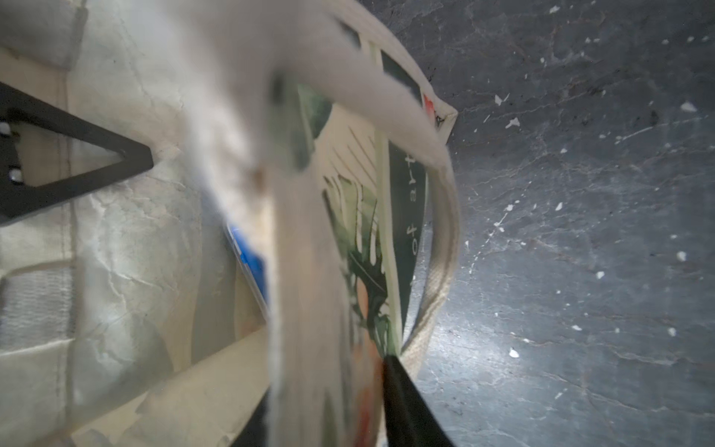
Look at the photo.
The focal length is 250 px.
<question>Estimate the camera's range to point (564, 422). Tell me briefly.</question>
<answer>That's 22.9 cm.</answer>
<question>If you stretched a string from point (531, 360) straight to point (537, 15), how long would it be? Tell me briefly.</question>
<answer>~29.4 cm</answer>
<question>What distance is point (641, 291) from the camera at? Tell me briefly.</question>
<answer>Depth: 20.6 cm.</answer>
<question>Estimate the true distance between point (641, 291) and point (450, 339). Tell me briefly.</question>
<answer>Around 15.8 cm, point to point.</answer>
